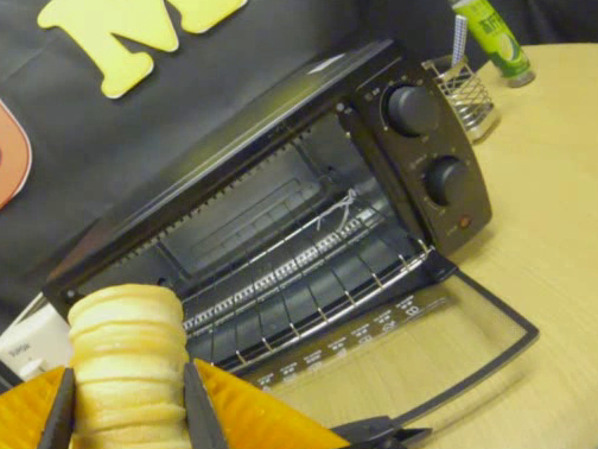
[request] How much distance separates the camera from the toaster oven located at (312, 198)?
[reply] 0.470 metres
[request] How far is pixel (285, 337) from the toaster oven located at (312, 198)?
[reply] 0.225 metres
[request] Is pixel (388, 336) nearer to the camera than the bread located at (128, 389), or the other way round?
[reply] the bread located at (128, 389)
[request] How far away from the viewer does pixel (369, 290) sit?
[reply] 0.293 metres
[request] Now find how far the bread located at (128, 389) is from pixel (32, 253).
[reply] 0.693 metres
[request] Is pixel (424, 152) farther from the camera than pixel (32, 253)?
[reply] no
